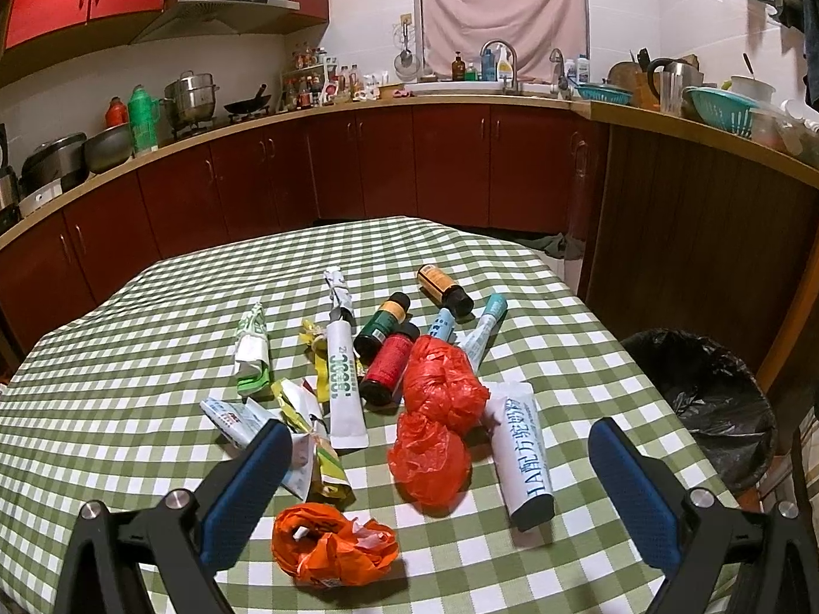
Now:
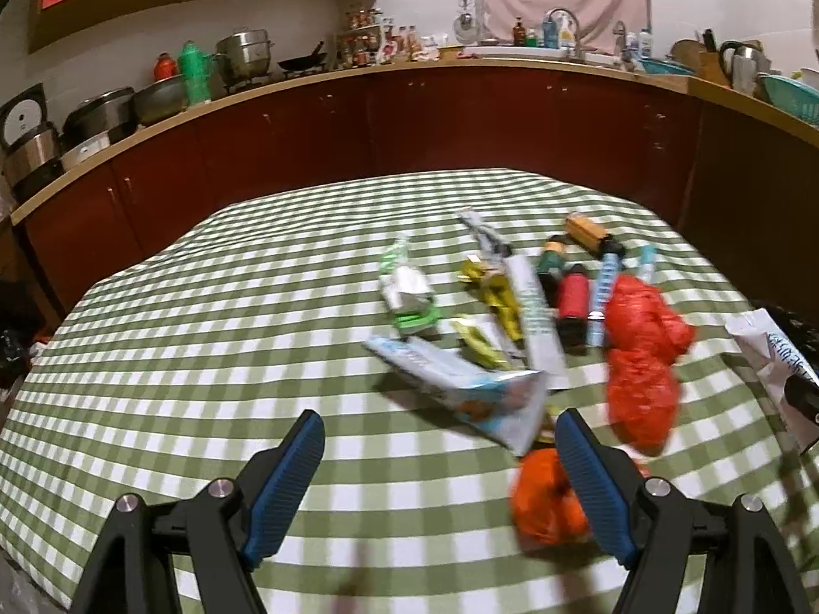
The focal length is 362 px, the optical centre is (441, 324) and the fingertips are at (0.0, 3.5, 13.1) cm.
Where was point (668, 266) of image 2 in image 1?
[521, 312]
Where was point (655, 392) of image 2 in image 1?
[423, 457]
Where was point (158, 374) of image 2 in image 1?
[80, 422]
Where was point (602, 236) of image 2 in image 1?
[446, 289]
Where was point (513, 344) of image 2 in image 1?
[320, 406]
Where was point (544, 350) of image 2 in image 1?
[342, 412]
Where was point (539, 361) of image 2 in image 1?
[335, 422]
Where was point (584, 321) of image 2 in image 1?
[388, 383]
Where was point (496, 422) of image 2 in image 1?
[289, 475]
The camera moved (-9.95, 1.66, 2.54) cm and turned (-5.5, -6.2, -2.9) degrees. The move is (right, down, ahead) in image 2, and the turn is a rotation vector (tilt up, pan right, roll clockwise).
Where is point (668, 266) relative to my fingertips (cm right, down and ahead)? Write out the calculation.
In image 1: (521, 312)
Lens distortion: too large to triangulate
Estimated depth ≈ 27.4 cm
Right of the camera ≈ 20.3 cm
Down from the camera ≈ -5.2 cm
Offset = (right, down, depth) − fingertips = (20.3, -5.2, 27.4) − (0.0, 3.5, 13.1) = (20.3, -8.7, 14.3) cm
Between the fingers? no
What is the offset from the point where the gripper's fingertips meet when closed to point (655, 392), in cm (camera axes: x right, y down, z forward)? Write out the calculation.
In image 1: (423, 457)
Lens distortion: too large to triangulate
Estimated depth ≈ 15.5 cm
Right of the camera ≈ 10.7 cm
Down from the camera ≈ 3.4 cm
Offset = (right, down, depth) − fingertips = (10.7, 3.4, 15.5) − (0.0, 3.5, 13.1) = (10.7, -0.1, 2.4) cm
Between the fingers? no
